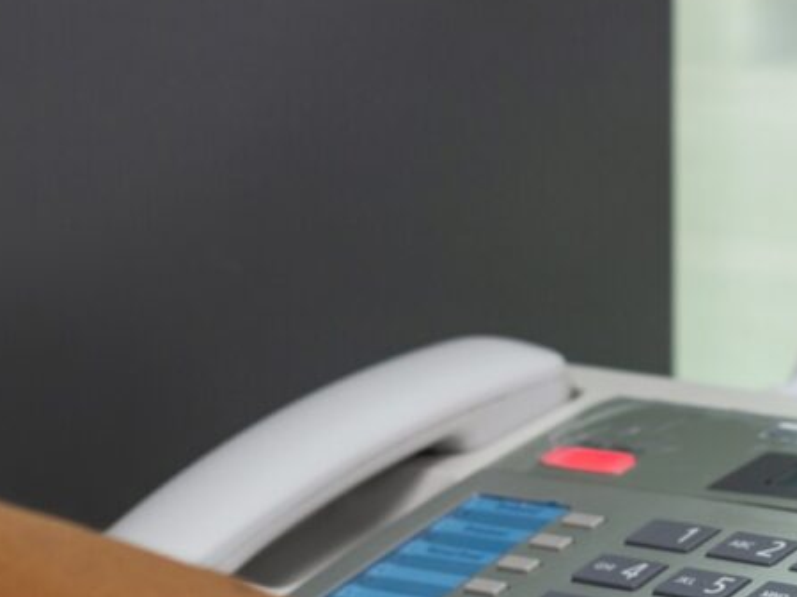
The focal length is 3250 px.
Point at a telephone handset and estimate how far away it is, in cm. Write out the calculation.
Position in the image: (343, 446)
Edge pixels: (125, 541), (554, 352)
Size in pixels = √((554 - 125)² + (541 - 352)²) = 469 px
True size ≈ 14.3 cm
Distance = focal length · true size / size in pixels = 3250 · 14.3 / 469 = 99.1 cm
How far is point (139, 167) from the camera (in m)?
1.113
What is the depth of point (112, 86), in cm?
109.8
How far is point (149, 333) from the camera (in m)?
1.128
